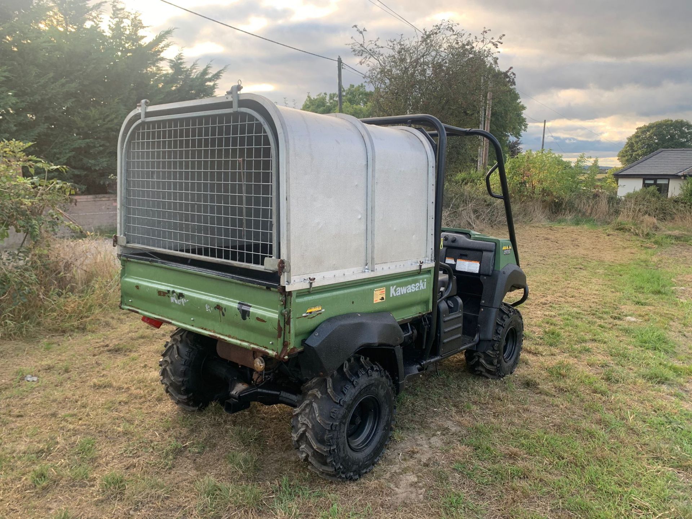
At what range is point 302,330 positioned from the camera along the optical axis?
2.56m

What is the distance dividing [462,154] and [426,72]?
4.06 m

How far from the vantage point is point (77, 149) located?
14484 millimetres

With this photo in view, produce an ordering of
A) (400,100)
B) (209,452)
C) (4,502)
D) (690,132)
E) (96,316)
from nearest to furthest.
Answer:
(4,502) → (209,452) → (96,316) → (400,100) → (690,132)

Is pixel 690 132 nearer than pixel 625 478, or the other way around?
pixel 625 478

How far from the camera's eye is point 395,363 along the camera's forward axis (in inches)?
125

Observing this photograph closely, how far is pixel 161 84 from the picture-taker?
658 inches

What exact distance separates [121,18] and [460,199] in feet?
40.6

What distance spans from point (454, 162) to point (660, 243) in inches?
256

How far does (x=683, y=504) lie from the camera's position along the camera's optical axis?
2713 mm

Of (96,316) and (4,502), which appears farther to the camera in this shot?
(96,316)

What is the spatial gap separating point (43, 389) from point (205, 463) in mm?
1836

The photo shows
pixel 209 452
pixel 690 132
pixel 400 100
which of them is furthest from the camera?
pixel 690 132

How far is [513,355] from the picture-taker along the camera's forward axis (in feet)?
15.0

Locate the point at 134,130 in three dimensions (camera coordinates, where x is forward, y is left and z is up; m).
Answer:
(3.24, 1.38, 0.85)

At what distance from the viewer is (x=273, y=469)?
118 inches

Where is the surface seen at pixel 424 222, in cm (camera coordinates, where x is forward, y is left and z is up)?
(331, -52, 25)

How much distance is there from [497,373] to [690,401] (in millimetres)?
1519

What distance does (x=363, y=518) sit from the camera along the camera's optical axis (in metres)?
2.57

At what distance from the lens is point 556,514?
8.63ft

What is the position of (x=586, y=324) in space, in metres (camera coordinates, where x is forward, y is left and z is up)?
(6.07, -2.95, -0.79)

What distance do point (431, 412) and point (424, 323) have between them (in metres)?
0.73

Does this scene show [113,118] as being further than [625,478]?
Yes
